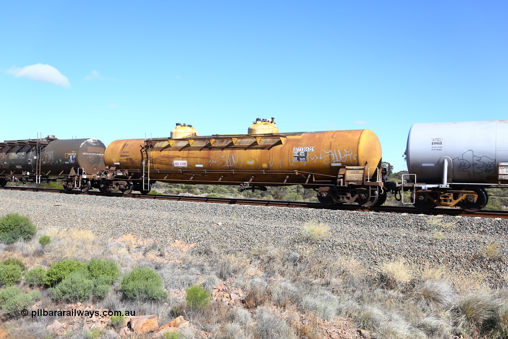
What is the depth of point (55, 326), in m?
6.125
